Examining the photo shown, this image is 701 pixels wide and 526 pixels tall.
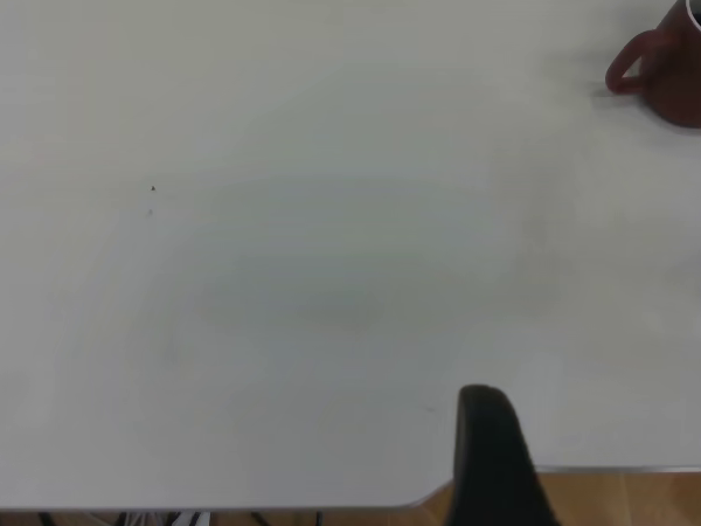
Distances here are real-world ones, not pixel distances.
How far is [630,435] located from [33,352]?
0.402m

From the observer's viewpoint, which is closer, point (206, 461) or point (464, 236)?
point (206, 461)

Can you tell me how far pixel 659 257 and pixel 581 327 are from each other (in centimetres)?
8.4

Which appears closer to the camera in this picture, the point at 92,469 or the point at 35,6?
the point at 92,469

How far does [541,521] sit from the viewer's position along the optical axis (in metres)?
0.084

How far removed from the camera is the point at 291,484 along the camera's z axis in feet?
1.490

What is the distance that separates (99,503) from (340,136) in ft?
1.038

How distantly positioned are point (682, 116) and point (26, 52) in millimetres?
533

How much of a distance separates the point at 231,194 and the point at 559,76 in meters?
0.286

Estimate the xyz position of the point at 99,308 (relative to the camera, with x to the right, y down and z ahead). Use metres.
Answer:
(-0.176, 0.032, 0.506)

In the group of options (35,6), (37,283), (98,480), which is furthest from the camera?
(35,6)

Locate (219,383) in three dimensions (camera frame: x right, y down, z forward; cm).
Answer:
(-8.9, 8.2, 48.2)

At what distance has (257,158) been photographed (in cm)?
56.1

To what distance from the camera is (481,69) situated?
0.601 metres

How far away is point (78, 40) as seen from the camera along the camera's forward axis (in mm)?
612

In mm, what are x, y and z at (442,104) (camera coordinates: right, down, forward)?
(75, -129, 585)

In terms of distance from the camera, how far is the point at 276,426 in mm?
470

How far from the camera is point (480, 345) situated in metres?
0.494

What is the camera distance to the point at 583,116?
1.904 feet

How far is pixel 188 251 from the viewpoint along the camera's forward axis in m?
0.525

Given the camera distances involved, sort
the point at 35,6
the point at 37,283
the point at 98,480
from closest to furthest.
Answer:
1. the point at 98,480
2. the point at 37,283
3. the point at 35,6

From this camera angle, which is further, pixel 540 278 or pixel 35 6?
pixel 35 6

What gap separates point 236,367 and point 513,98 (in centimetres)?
31.1
